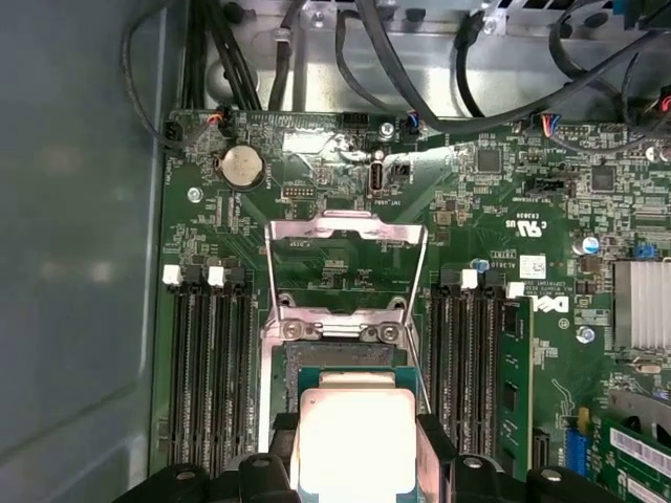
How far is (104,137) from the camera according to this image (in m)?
0.156

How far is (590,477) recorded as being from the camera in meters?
0.186

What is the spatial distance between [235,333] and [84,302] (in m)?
0.071

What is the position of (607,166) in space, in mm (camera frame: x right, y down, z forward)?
(138, -45, 208)

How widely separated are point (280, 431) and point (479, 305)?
0.114 metres

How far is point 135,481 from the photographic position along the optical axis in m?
0.200

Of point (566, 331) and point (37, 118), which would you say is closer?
point (37, 118)

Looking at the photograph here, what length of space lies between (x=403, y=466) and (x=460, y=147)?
149 millimetres

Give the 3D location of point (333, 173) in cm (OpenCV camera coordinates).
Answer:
(0.0, -4.1, 20.8)

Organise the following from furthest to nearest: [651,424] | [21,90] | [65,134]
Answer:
[651,424] → [65,134] → [21,90]

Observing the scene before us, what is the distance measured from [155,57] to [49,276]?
0.122m

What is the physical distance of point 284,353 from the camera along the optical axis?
0.655 ft

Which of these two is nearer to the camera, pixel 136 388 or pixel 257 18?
pixel 136 388

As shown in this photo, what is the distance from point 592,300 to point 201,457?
0.206 meters

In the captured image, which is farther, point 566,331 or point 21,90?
point 566,331

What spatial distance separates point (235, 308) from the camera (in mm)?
202

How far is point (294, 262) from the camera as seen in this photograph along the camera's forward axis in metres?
0.205

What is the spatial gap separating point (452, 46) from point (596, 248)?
0.130 m

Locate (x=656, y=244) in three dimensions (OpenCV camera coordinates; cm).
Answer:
(16.2, -0.6, 20.6)

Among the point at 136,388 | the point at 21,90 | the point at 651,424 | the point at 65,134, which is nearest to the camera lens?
the point at 21,90

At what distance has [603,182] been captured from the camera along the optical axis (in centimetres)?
20.8

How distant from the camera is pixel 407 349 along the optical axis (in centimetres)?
20.1

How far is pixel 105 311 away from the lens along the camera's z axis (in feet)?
0.530
